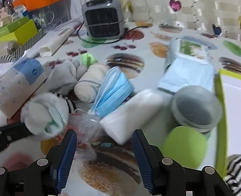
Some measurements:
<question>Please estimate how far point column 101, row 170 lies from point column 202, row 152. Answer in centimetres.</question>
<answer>13.0 cm.</answer>
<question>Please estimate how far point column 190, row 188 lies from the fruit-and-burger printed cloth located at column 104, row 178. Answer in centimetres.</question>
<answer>13.7 cm.</answer>
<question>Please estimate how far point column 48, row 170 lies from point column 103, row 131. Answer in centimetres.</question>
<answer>15.9 cm.</answer>
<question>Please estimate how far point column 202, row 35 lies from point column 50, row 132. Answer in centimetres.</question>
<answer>55.1 cm.</answer>
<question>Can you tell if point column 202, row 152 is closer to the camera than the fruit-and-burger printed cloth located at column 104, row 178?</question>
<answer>Yes.</answer>
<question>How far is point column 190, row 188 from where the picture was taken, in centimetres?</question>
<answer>6.6 cm.</answer>
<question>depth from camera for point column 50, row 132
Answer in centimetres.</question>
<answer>15.2 cm.</answer>
